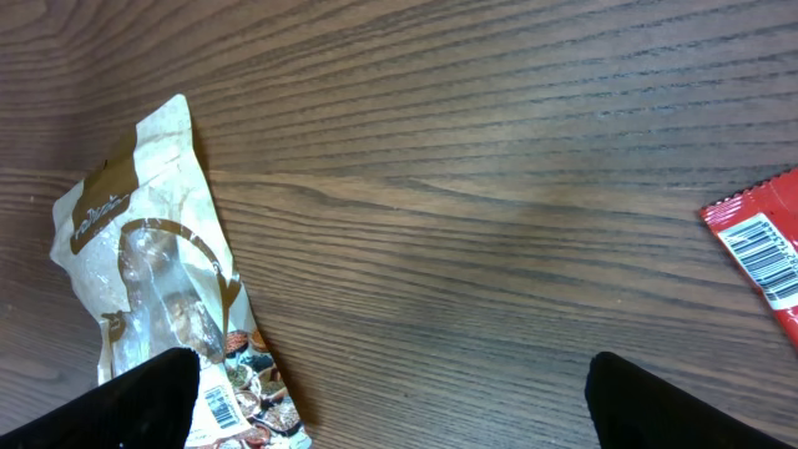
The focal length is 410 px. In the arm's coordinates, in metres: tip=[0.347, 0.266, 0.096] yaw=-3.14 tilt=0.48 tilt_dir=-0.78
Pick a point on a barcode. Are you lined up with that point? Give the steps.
Barcode: at (763, 251)
Spot straight below the gripper: (473, 276)
Gap right in the image ≈ 0.108 m
Gap up in the image ≈ 0.020 m
Image right, in the arm's axes = (cos(yaw), sin(yaw)) = (cos(-3.14), sin(-3.14)) = (-1.000, -0.002)
Image up, in the arm's axes = (-sin(yaw), cos(yaw)) = (0.002, -1.000)
Move = gap right × image right + gap up × image up = 0.108 × (-1.000, -0.002) + 0.020 × (0.002, -1.000) = (-0.108, -0.020) m
Target = tip + move = (0.347, 0.266) + (-0.108, -0.020) = (0.239, 0.246) m
Length of the move = √((-0.108)² + (-0.020)²) = 0.110 m
Lined up (within 0.02 m)? 0.110 ≥ 0.02, so no
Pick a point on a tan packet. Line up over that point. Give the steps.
Tan packet: at (140, 250)
Spot straight below the gripper: (473, 276)
Gap right in the image ≈ -0.192 m
Gap up in the image ≈ 0.003 m
Image right, in the arm's axes = (cos(yaw), sin(yaw)) = (cos(-3.14), sin(-3.14)) = (-1.000, -0.002)
Image up, in the arm's axes = (-sin(yaw), cos(yaw)) = (0.002, -1.000)
Move = gap right × image right + gap up × image up = -0.192 × (-1.000, -0.002) + 0.003 × (0.002, -1.000) = (0.192, -0.003) m
Target = tip + move = (0.347, 0.266) + (0.192, -0.003) = (0.539, 0.263) m
Length of the move = √(0.192² + (-0.003)²) = 0.192 m
Already lined up (within 0.02 m)? 0.192 ≥ 0.02, so no
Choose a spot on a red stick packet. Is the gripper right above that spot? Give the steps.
Red stick packet: at (752, 220)
Spot straight below the gripper: (473, 276)
Gap right in the image ≈ 0.104 m
Gap up in the image ≈ 0.031 m
Image right, in the arm's axes = (cos(yaw), sin(yaw)) = (cos(-3.14), sin(-3.14)) = (-1.000, -0.002)
Image up, in the arm's axes = (-sin(yaw), cos(yaw)) = (0.002, -1.000)
Move = gap right × image right + gap up × image up = 0.104 × (-1.000, -0.002) + 0.031 × (0.002, -1.000) = (-0.104, -0.031) m
Target = tip + move = (0.347, 0.266) + (-0.104, -0.031) = (0.243, 0.235) m
Length of the move = √((-0.104)² + (-0.031)²) = 0.109 m
Lined up (within 0.02 m)? 0.109 ≥ 0.02, so no
